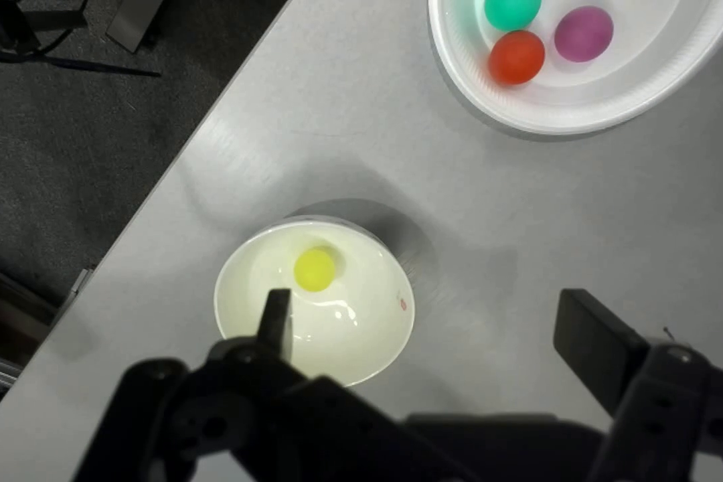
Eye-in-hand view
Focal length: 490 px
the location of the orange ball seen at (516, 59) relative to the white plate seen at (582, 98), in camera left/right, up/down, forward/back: 2.5 inches to the left, 0.8 inches up and 1.2 inches back
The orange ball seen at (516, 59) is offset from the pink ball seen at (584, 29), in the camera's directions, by 1.7 inches to the left, 0.6 inches down and 0.7 inches forward.
